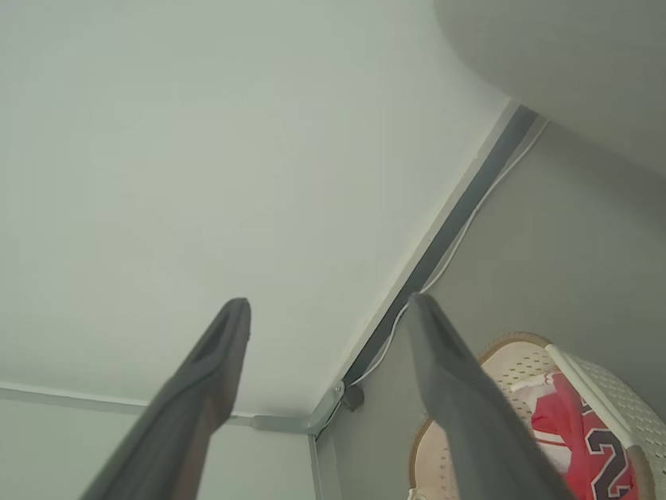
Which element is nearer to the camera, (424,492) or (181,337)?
(424,492)

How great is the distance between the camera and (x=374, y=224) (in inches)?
30.76

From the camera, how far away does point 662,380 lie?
0.424m

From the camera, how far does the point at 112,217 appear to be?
65.9 centimetres

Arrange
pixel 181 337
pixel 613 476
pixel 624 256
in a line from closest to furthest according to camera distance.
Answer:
pixel 613 476 < pixel 624 256 < pixel 181 337

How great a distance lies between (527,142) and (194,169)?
1.888 feet

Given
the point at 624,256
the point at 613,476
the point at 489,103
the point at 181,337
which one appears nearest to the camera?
the point at 613,476

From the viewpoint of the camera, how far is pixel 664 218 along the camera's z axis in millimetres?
463

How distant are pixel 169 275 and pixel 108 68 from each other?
0.371 meters

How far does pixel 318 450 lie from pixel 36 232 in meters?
0.824

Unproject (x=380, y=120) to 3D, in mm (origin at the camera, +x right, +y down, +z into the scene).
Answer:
(77, -214, 659)

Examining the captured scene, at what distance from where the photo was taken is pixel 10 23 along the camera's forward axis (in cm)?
47.9

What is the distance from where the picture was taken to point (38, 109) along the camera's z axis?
0.543 meters

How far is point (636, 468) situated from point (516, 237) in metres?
0.416

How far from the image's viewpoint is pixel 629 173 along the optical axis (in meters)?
0.515

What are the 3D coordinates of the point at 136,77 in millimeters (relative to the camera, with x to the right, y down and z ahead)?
(-281, -244, 545)

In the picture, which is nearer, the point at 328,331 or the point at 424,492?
the point at 424,492

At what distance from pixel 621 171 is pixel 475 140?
0.818 feet

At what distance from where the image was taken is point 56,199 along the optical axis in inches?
24.52

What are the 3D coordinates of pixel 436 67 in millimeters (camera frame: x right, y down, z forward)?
(163, -289, 627)

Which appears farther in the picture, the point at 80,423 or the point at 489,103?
the point at 80,423

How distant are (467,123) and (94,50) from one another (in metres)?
0.592

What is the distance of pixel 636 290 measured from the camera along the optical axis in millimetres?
473
